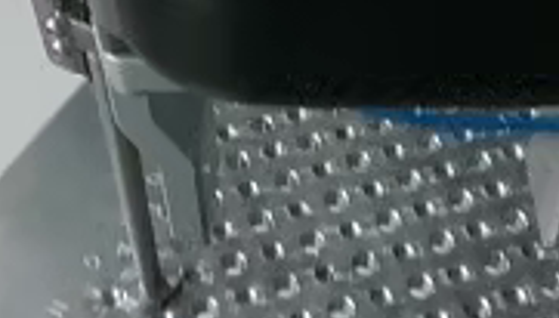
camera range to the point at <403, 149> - 0.348 meters
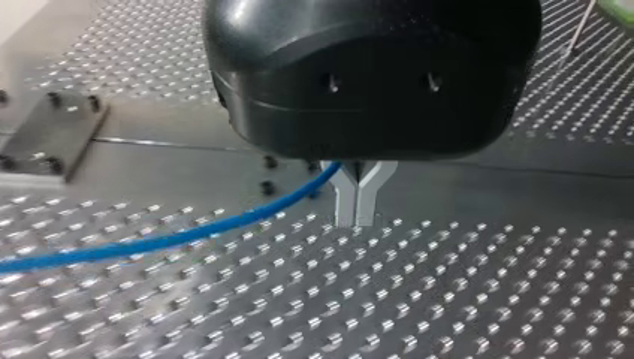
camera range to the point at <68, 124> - 0.335 meters
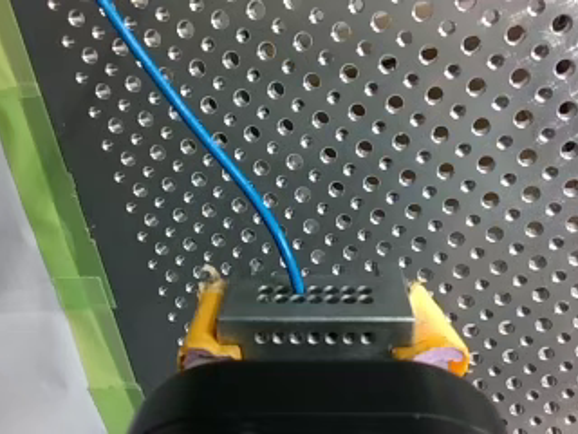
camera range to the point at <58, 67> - 0.320 meters
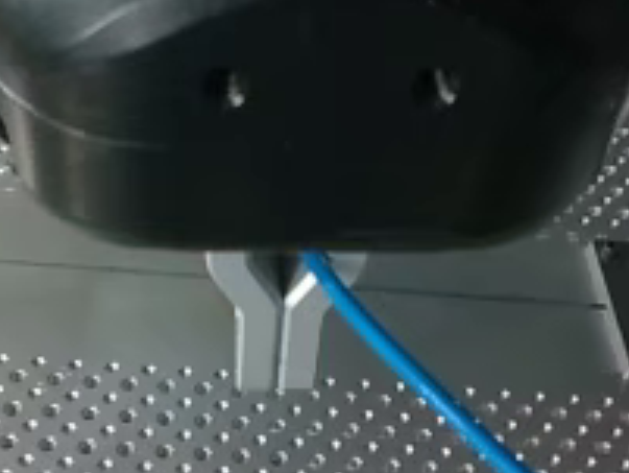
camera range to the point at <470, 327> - 0.575 meters
